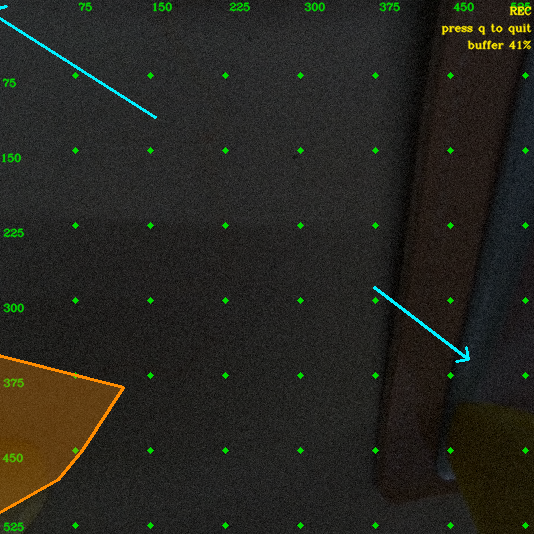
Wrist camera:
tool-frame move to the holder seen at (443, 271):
Right: 1.4 inches, then up: 1.6 inches, then back: 0.2 inches
